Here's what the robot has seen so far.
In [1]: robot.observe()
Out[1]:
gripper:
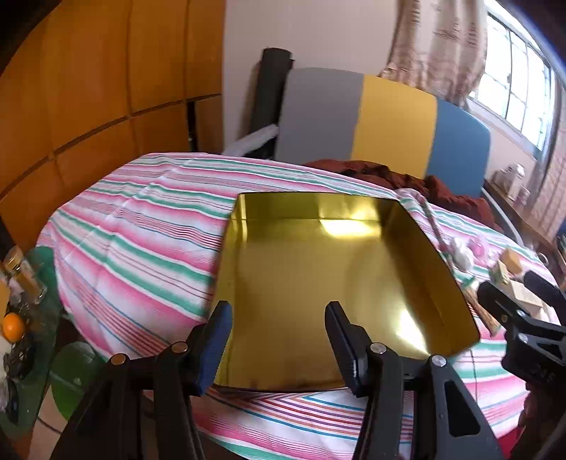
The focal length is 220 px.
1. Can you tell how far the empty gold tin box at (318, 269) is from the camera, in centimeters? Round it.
28 centimetres
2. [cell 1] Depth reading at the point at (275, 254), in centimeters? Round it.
30 centimetres
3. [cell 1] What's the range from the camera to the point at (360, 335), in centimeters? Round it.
8 centimetres
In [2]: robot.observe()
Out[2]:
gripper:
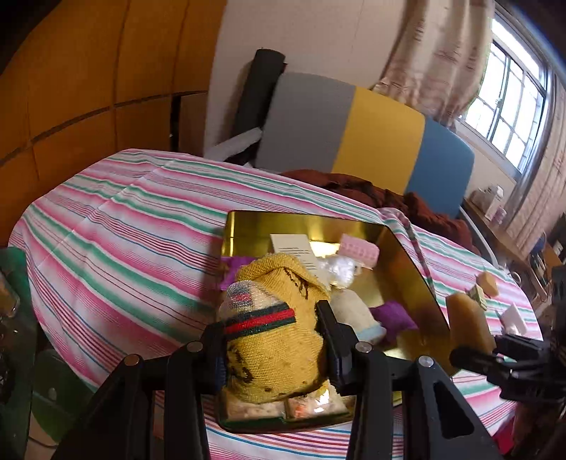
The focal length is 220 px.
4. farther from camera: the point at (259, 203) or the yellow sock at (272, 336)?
The point at (259, 203)
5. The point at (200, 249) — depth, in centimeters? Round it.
31 centimetres
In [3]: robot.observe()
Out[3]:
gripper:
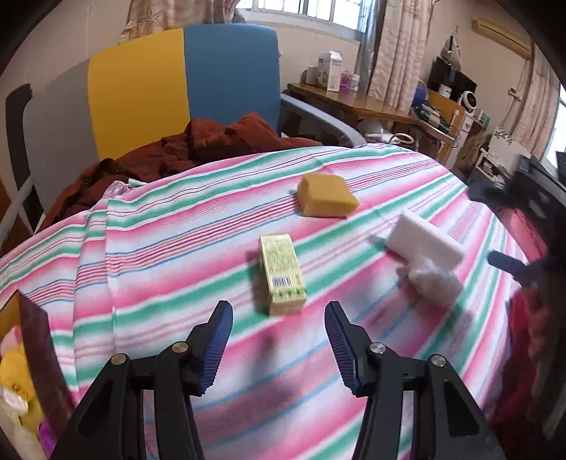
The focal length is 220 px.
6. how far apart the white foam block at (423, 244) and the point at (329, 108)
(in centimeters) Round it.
83 centimetres
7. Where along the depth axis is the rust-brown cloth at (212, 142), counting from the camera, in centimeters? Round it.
42 centimetres
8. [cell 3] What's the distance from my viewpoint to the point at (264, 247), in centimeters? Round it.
20 centimetres
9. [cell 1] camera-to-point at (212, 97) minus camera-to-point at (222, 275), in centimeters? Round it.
86 centimetres
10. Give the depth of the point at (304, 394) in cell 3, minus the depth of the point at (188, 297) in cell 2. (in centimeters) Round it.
-10 centimetres
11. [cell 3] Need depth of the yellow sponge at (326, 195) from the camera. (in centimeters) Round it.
26 centimetres
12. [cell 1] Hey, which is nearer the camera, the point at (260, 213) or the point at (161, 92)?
The point at (260, 213)
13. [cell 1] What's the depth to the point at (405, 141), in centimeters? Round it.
79 centimetres
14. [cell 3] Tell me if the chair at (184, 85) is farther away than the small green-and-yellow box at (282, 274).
Yes
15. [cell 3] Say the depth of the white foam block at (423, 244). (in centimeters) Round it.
21 centimetres
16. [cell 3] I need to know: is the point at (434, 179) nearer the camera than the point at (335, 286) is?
No
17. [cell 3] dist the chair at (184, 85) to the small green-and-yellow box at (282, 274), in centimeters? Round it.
77 centimetres
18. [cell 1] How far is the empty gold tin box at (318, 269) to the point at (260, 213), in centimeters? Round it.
13 centimetres
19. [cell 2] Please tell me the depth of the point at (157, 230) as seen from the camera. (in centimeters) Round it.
32 centimetres
